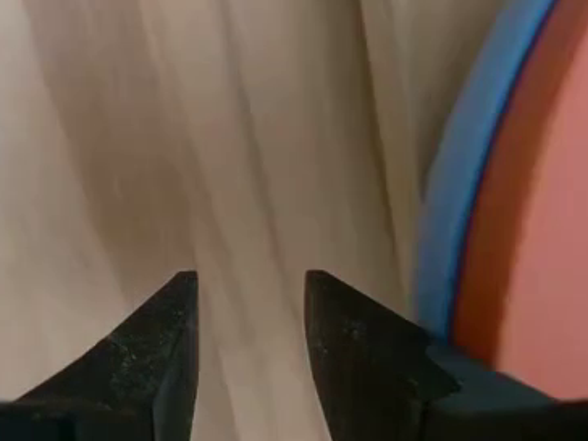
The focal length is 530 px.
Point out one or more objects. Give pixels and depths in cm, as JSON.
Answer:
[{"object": "blue plate", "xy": [483, 149], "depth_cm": 9.4}]

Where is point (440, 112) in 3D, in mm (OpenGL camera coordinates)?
(33, 25, -126)

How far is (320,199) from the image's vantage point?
6.52 inches

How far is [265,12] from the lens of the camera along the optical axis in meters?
0.145

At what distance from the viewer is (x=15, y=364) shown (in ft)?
0.441

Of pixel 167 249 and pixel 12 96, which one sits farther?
pixel 167 249

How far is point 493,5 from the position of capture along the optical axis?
0.414 ft

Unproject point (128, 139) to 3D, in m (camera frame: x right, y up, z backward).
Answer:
(-0.045, 0.022, -0.136)

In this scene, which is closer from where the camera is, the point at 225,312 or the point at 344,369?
the point at 344,369

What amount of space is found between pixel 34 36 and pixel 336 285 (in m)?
0.095

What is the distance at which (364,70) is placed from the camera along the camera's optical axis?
6.39 inches

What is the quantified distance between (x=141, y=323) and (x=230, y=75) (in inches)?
3.52

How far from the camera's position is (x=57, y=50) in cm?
12.3

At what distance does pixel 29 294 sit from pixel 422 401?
10.9 centimetres

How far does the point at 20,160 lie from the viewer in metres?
0.125

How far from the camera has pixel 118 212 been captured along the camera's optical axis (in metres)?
0.139

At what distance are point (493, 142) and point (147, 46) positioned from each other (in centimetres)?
8.8

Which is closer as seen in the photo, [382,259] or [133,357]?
[133,357]
